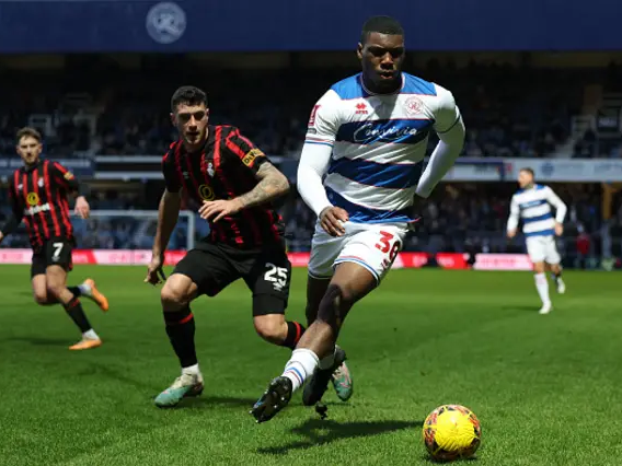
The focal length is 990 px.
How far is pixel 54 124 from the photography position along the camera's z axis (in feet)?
144

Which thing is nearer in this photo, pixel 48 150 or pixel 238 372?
pixel 238 372

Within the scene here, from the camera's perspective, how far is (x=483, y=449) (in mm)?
5590

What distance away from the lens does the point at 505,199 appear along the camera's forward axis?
1581 inches

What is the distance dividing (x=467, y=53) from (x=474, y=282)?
18866 mm

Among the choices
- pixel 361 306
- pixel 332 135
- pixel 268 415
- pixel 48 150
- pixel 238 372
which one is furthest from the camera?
pixel 48 150

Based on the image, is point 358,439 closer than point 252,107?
Yes

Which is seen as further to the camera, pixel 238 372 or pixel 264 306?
pixel 238 372

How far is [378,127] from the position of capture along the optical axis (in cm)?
605

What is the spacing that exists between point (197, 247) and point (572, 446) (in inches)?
118

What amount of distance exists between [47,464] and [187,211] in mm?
31583

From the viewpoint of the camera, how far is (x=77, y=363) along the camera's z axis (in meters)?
9.73

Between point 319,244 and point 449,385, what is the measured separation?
8.43ft

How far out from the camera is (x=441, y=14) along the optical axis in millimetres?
38524

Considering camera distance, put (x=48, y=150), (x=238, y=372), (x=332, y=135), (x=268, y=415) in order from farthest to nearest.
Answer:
(x=48, y=150), (x=238, y=372), (x=332, y=135), (x=268, y=415)

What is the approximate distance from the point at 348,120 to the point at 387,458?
2.02 metres

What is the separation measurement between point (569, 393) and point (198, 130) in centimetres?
362

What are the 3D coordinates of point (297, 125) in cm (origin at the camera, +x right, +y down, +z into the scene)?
(-59, -463, 4266)

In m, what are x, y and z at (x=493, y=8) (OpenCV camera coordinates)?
(7.05, -8.70, 38.32)

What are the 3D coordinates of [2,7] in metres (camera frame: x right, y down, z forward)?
(-12.44, -9.12, 40.16)

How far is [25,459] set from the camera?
534 cm

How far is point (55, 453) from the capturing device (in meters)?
5.50

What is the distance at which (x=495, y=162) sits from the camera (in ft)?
124
